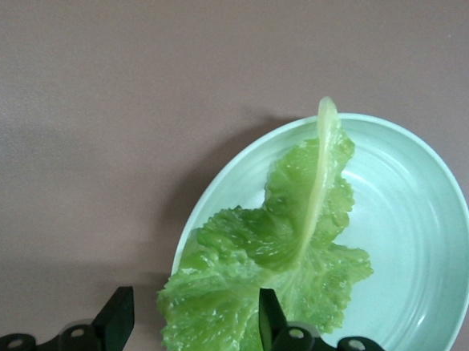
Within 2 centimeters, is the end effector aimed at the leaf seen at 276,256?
No.
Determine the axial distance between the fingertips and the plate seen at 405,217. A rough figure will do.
About 5 centimeters.
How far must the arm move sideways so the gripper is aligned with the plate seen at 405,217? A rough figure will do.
Right by 14 centimeters.
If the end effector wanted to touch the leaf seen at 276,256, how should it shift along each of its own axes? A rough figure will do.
Right by 5 centimeters / up by 3 centimeters / forward by 1 centimeter.
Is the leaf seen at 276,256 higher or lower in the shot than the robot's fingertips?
In the shot, the leaf seen at 276,256 appears higher than the robot's fingertips.
